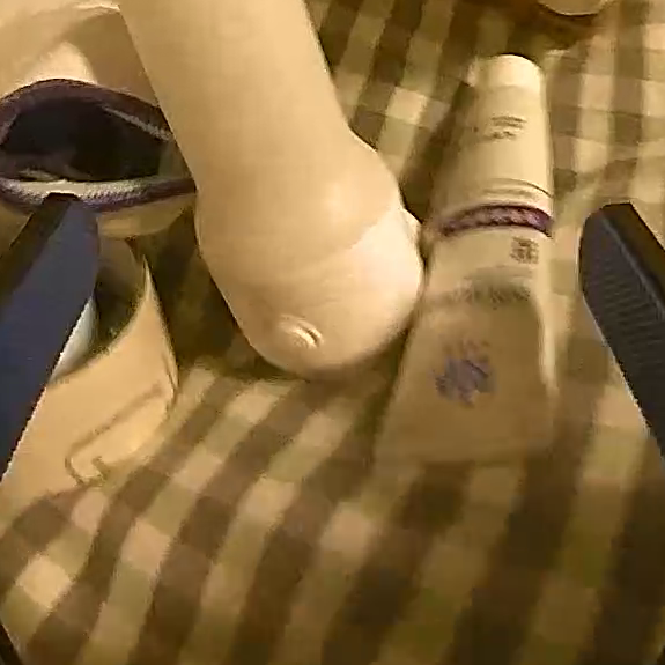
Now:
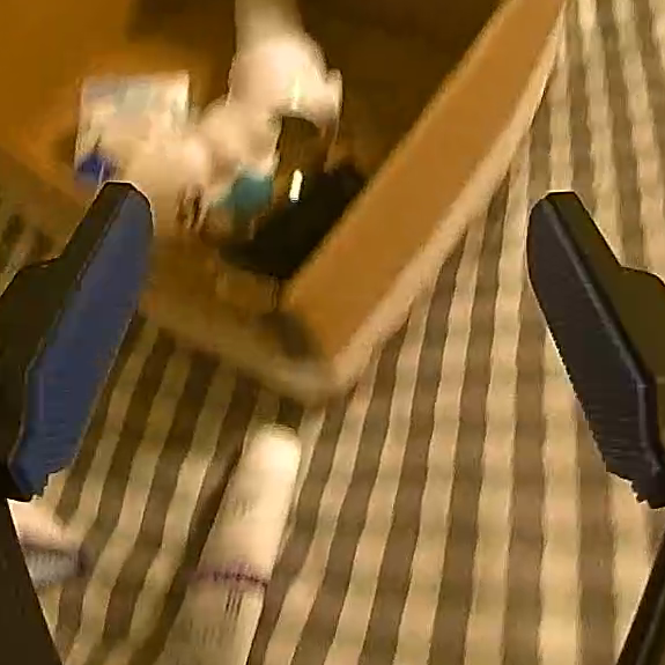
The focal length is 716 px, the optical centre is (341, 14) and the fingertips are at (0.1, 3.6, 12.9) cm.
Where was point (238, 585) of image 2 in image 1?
[522, 229]
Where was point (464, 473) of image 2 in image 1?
out of view
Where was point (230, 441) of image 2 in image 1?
[452, 71]
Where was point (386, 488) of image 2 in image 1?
[659, 125]
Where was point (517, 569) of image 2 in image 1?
out of view
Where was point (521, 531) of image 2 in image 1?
out of view
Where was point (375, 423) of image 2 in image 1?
[629, 58]
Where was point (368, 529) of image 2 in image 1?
[642, 167]
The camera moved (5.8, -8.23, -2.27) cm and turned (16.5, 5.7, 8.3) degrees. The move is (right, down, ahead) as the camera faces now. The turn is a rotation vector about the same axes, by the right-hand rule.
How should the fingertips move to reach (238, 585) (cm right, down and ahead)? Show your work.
In image 1: (522, 229)
Lens distortion: too large to triangulate
Estimated depth: about 15.4 cm
Right of the camera: about -2.9 cm
Down from the camera: about 16.3 cm
Offset = (right, down, depth) - fingertips = (-2.9, 16.3, 15.4) - (0.1, 3.6, 12.9) = (-3.0, 12.7, 2.5) cm
Between the fingers? no
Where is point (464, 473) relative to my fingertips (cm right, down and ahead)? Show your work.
In image 1: out of view, so can't triangulate
Estimated depth: about 18.2 cm
Right of the camera: about 3.7 cm
Down from the camera: about 13.9 cm
Offset = (right, down, depth) - fingertips = (3.7, 13.9, 18.2) - (0.1, 3.6, 12.9) = (3.6, 10.3, 5.3) cm
Between the fingers? no
